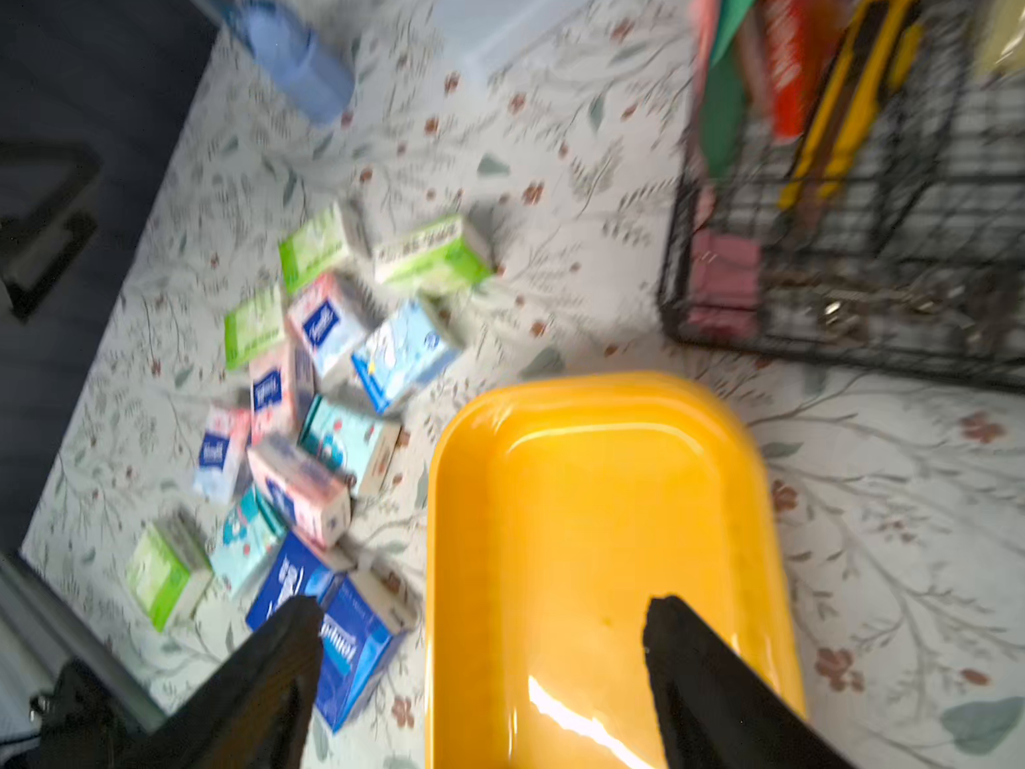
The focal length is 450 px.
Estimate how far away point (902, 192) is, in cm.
24.4
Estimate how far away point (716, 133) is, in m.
0.236
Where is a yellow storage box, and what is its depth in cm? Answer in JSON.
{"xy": [600, 511], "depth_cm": 27.3}
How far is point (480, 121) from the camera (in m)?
0.384
